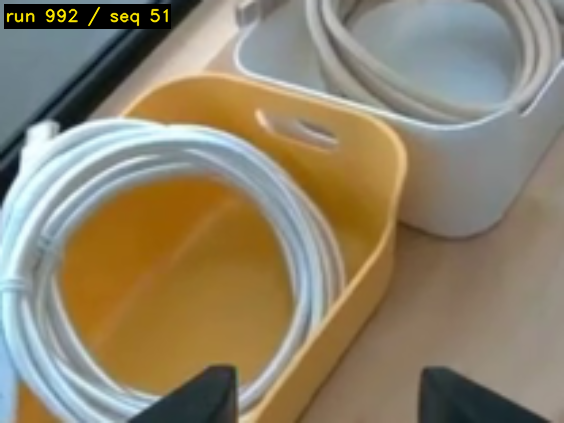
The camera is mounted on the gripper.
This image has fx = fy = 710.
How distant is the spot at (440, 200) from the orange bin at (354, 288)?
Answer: I get 2.9 inches.
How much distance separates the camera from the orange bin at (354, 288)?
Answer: It's about 11.1 inches away.
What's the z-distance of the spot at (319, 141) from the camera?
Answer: That's 13.0 inches.
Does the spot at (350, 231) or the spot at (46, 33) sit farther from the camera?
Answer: Farther: the spot at (46, 33)
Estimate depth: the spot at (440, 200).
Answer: I'd estimate 13.0 inches.
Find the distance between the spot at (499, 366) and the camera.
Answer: Approximately 12.1 inches.
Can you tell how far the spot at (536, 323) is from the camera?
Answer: Close to 12.5 inches.
